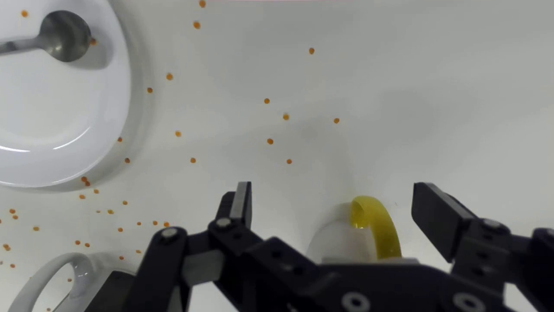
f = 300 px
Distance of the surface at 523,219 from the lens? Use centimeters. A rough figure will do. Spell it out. twenty-seven centimetres
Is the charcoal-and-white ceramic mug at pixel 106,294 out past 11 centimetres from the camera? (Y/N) Y
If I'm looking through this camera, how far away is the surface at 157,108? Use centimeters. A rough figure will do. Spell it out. twenty-four centimetres
